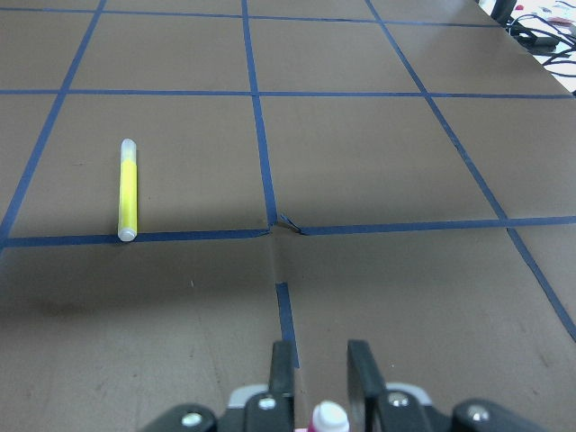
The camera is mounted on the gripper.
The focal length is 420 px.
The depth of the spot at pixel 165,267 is 0.354 m.
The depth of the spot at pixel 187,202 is 0.407 m.
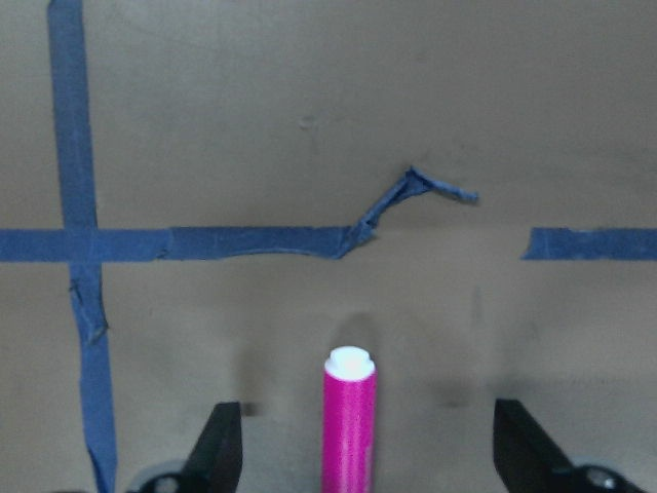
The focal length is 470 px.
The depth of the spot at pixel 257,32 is 0.135 m.
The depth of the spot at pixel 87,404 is 0.151 m.
